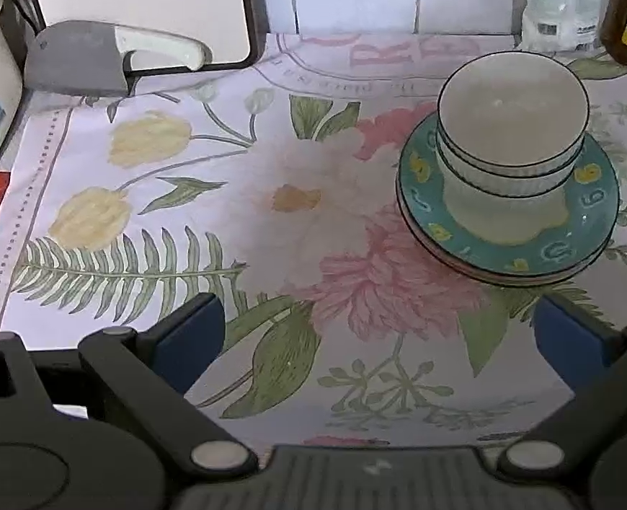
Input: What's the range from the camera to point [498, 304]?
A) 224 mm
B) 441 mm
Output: B) 441 mm
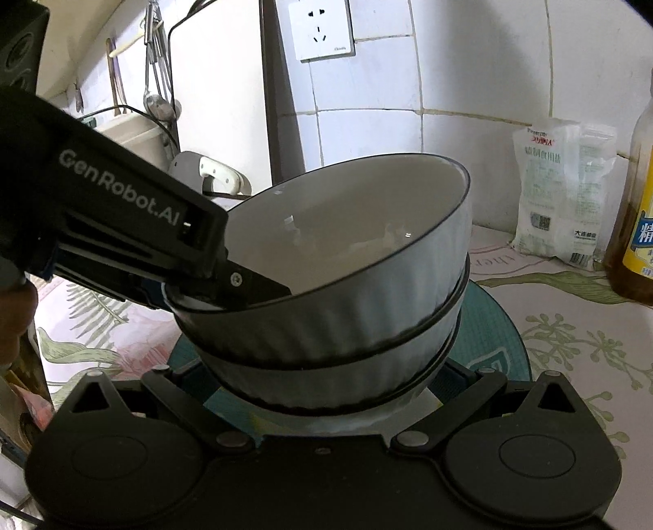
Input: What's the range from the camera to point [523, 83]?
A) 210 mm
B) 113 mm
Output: A) 210 mm
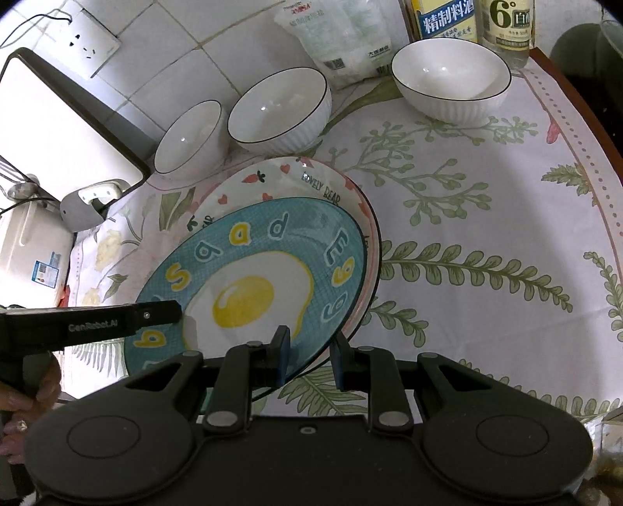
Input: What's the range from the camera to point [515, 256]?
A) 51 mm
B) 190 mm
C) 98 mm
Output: B) 190 mm
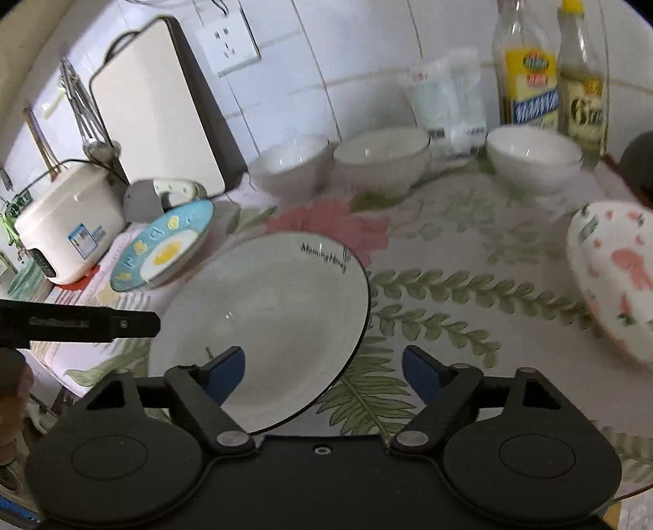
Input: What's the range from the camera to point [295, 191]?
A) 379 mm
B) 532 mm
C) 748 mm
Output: A) 379 mm
